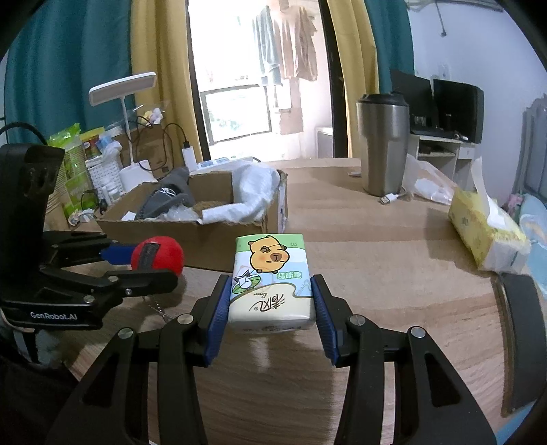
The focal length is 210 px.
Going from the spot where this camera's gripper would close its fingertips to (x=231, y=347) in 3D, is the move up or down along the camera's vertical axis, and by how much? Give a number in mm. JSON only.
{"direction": "down", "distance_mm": 61}

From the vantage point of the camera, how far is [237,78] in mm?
1891

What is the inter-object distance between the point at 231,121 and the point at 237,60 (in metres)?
0.75

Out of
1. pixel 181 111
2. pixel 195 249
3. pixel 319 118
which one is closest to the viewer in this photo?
pixel 195 249

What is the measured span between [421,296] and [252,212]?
17.5 centimetres

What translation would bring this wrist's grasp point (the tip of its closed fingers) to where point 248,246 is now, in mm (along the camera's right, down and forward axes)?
(-16, -22, 5)

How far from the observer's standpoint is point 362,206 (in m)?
0.30

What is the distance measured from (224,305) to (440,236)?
268mm

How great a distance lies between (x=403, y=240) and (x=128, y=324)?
0.32 metres

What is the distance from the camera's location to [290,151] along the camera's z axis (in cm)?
256.1

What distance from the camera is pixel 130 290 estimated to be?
109 mm

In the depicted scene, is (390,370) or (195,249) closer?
(390,370)

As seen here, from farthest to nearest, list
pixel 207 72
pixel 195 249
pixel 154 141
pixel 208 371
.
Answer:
pixel 207 72, pixel 154 141, pixel 195 249, pixel 208 371

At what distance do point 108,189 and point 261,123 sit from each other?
2.25 metres

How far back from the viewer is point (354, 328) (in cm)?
7.1

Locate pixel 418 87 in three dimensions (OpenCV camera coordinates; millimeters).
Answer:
(1063, -982, 989)

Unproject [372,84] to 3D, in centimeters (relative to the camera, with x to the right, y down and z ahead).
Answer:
(48.7, -66.4, 75.6)

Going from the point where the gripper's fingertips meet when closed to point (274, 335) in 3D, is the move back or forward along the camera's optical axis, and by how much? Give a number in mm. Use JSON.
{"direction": "forward", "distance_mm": 21}

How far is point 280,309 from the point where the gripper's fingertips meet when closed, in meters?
0.03

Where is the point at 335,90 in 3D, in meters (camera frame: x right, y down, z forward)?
(0.379, -0.773, 1.009)

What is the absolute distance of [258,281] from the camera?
0.11 metres

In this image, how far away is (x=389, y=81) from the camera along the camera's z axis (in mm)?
753

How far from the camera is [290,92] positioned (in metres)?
2.19

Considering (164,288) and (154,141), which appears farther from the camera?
(154,141)

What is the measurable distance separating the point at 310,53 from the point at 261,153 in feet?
4.60

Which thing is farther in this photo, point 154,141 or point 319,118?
point 319,118

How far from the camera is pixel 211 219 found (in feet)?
0.52
